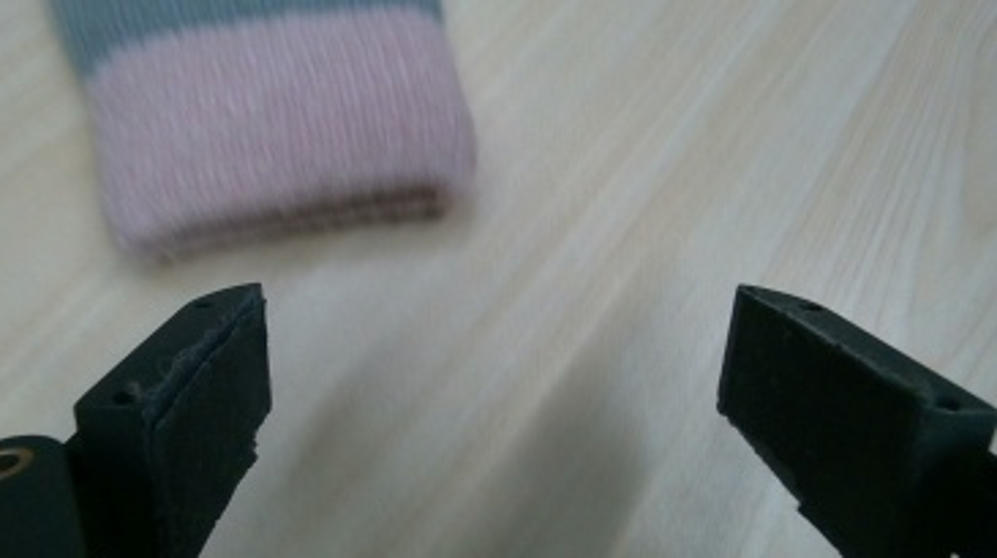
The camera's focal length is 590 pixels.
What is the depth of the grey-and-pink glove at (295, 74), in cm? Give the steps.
Real size ~ 8.3 cm
Opposite edges: (88, 109), (451, 49)
Apparent size = sqrt((451 - 88)**2 + (109 - 49)**2) = 368 px
Depth = focal length * real size / apparent size = 590 * 8.3 / 368 = 13.3 cm
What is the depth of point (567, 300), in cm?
13.2
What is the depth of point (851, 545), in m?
0.070
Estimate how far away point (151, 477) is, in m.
0.061
